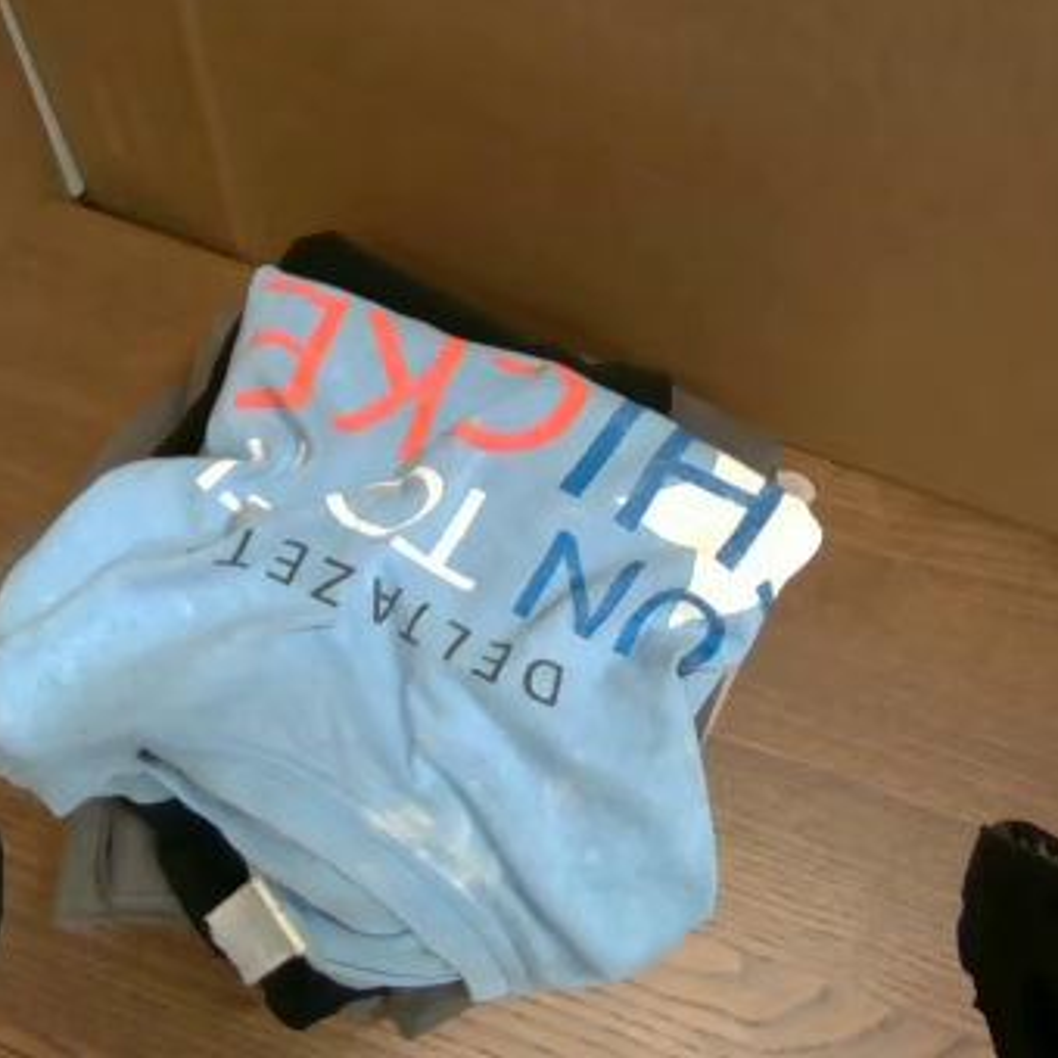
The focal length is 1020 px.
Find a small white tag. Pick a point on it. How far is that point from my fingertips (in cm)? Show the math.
Where the fingertips would meet: pixel (479, 858), depth ≈ 9.5 cm
Small white tag: pixel (253, 931), depth ≈ 32.7 cm
Ahead = object depth - fingertip depth = 32.7 - 9.5 = 23.2 cm
Right of the fingertips ≈ -7.6 cm
Down from the fingertips ≈ 10.6 cm
Distance = √(ahead² + right² + down²) = √(23.2² + (-7.6)² + 10.6²) = 26.6 cm
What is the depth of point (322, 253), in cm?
41.9
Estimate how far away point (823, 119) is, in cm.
36.0
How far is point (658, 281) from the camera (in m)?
0.467
